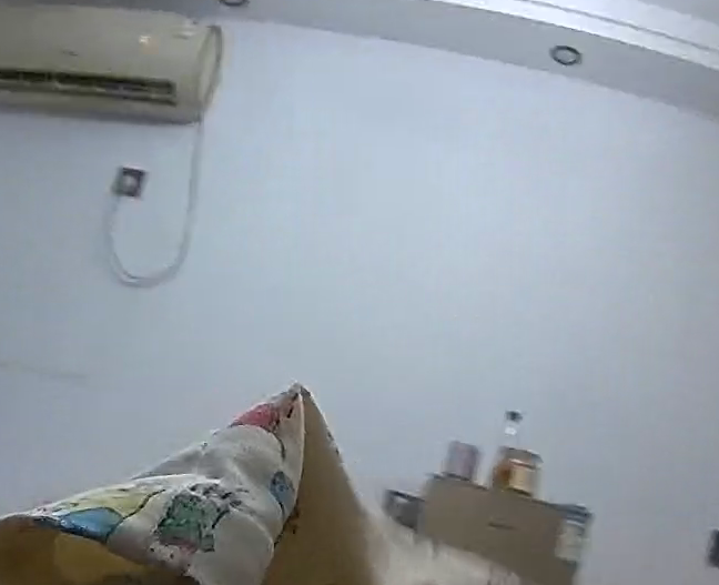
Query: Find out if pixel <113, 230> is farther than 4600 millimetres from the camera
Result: Nope
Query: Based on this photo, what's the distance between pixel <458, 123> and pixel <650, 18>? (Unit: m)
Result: About 0.685 metres
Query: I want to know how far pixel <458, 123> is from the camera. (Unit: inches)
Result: About 93.6 inches
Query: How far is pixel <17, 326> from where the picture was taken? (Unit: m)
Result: About 2.218 metres
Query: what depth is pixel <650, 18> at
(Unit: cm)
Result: About 227.3 centimetres
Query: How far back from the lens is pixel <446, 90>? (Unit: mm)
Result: About 2412 millimetres
